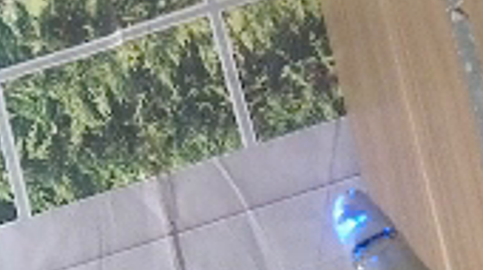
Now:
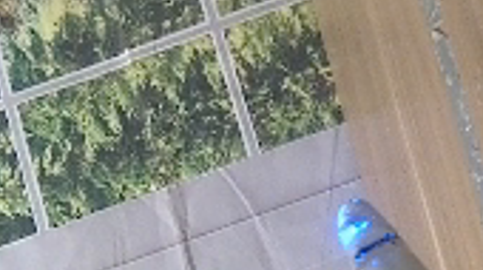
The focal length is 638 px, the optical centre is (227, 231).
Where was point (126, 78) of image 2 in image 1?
[117, 59]
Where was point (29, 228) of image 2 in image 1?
[10, 214]
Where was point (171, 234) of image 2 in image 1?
[160, 225]
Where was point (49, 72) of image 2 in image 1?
[36, 49]
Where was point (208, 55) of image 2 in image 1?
[205, 38]
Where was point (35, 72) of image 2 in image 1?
[21, 49]
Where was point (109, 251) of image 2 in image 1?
[94, 242]
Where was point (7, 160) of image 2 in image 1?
out of view
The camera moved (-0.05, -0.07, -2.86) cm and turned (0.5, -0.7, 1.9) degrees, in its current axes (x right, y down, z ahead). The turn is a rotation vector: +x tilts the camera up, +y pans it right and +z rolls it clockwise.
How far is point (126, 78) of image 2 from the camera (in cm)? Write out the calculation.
In image 1: (117, 59)
Lens distortion: small, but non-square pixels can throw off triangulation
Depth ≈ 56.9 cm
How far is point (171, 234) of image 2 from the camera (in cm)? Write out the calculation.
In image 1: (160, 225)
Lens distortion: small
With the camera's turn undone = (160, 225) rotated by (-0.5, 0.7, -1.9) degrees = (168, 233)
Parallax in x = 168 - 171 = -3 px, too small to triangulate
Depth ≈ 55.5 cm
